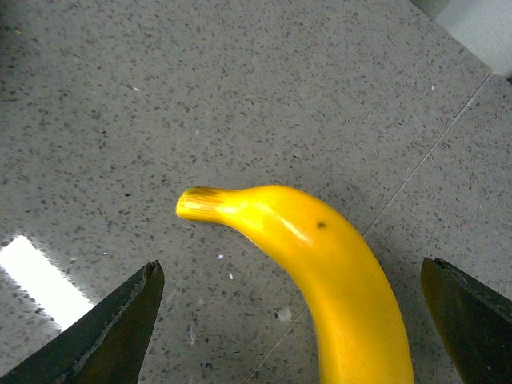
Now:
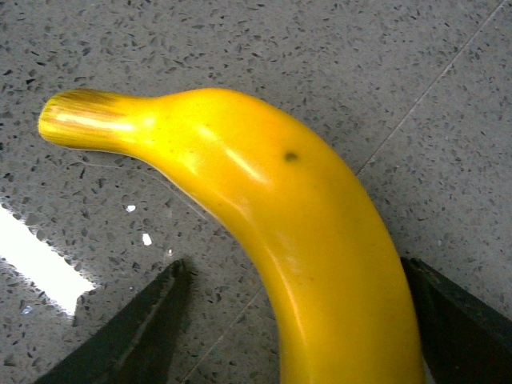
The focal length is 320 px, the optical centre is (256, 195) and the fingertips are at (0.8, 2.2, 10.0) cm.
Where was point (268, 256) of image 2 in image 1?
[308, 283]
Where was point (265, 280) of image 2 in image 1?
[306, 299]
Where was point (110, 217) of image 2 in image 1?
[208, 262]
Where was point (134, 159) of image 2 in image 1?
[222, 225]
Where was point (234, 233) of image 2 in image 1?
[287, 270]
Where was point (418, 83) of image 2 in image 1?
[406, 167]
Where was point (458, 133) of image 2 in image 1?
[438, 200]
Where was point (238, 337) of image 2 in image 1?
[289, 343]
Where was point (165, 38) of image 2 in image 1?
[239, 150]
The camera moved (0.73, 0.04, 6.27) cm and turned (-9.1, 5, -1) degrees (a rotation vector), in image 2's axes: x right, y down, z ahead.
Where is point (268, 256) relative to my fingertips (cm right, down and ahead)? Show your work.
Same point in image 1: (308, 283)
Lens distortion: small
Corrected for the turn = (308, 283) rotated by (9.1, -5, 1) degrees = (277, 230)
Disparity in y = 230 − 256 = -26 px
Pixels from centre = 230 − 195 = 35 px
Depth = (focal length × move down − pixels from centre × move ahead) ÷ disparity = (320 × 0.04 − 35 × 6.27) ÷ (-26) = (12.8 − 219.45) ÷ (-26) = -206.65 ÷ (-26) = 7.9 cm
Right of the camera = (x − centre x) × depth ÷ focal length = (268 − 256) × 7.9 ÷ 320 = 0.3 cm
Down from the camera = (y − centre y) × depth ÷ focal length = (256 − 195) × 7.9 ÷ 320 = 1.5 cm
From the fingertips = (right, down, depth) − fingertips = (0.3, 1.5, 7.9) − (0.8, 2.2, 10.0) = (-0.5, -0.7, -2.1) cm
Between the fingers? maybe
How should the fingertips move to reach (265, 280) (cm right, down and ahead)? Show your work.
Same point in image 1: (306, 299)
Lens distortion: small
Corrected for the turn = (306, 299) rotated by (9.1, -5, 1) degrees = (275, 245)
Disparity in y = 245 − 280 = -35 px
Pixels from centre = 245 − 195 = 50 px
Depth = (focal length × move down − pixels from centre × move ahead) ÷ disparity = (320 × 0.04 − 50 × 6.27) ÷ (-35) = (12.8 − 313.5) ÷ (-35) = -300.7 ÷ (-35) = 8.6 cm
Right of the camera = (x − centre x) × depth ÷ focal length = (265 − 256) × 8.6 ÷ 320 = 0.2 cm
Down from the camera = (y − centre y) × depth ÷ focal length = (280 − 195) × 8.6 ÷ 320 = 2.3 cm
From the fingertips = (right, down, depth) − fingertips = (0.2, 2.3, 8.6) − (0.8, 2.2, 10.0) = (-0.6, 0.1, -1.4) cm
Between the fingers? yes
